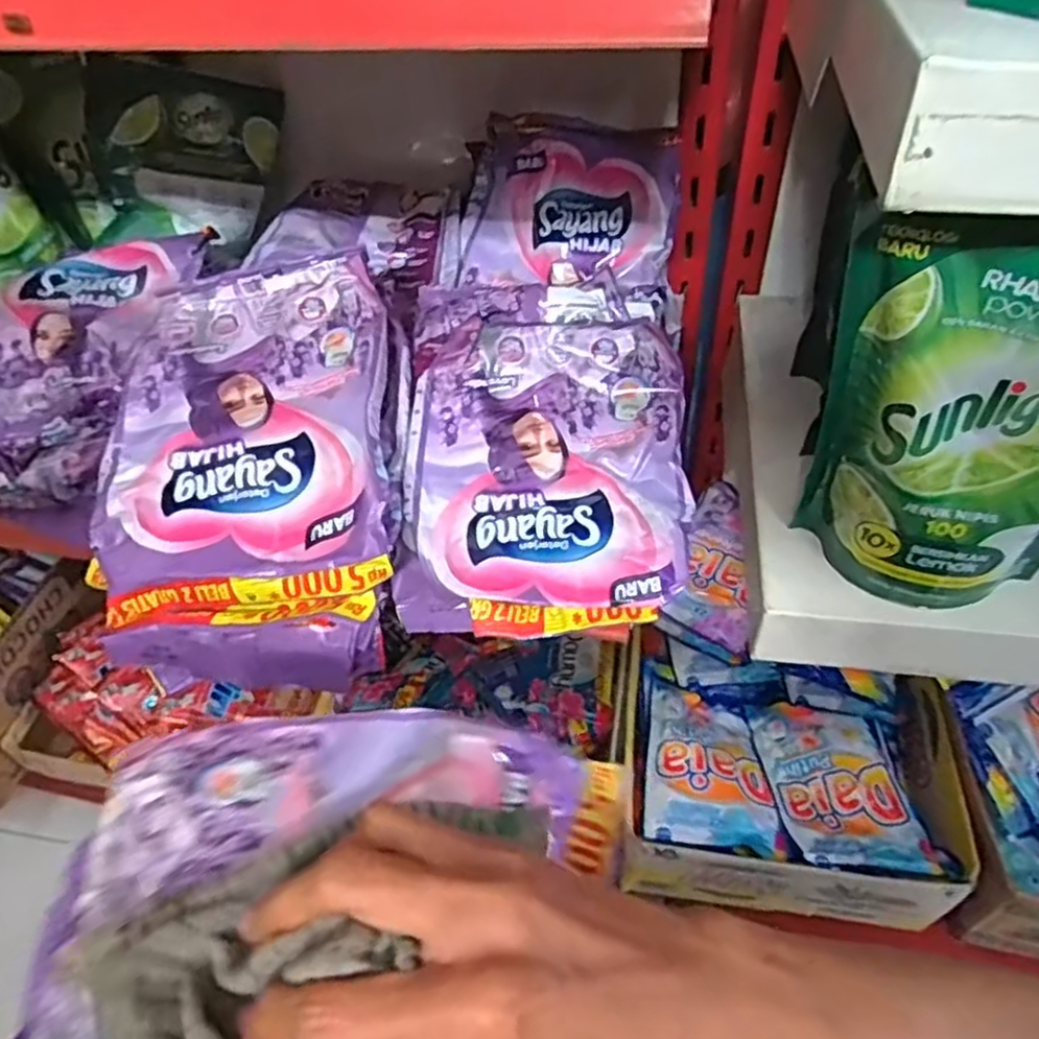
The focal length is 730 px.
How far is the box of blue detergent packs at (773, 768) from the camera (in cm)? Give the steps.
Opposite edges: (622, 856), (978, 853)
True span ≈ 28.1 cm
Span in pixels = √((978 - 622)² + (856 - 853)²) = 356 px
Distance from the camera = focal length × true span / span in pixels = 730 × 28.1 / 356 = 57.6 cm
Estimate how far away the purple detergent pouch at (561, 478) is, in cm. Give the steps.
Opposite edges: (541, 321), (541, 638)
True span ≈ 17.0 cm
Span in pixels = 638 - 321 = 317 px
Distance from the camera = focal length × true span / span in pixels = 730 × 17.0 / 317 = 39.1 cm
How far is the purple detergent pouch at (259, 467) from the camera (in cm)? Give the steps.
Opposite edges: (235, 274), (235, 627)
True span ≈ 18.5 cm
Span in pixels = 627 - 274 = 353 px
Distance from the camera = focal length × true span / span in pixels = 730 × 18.5 / 353 = 38.3 cm
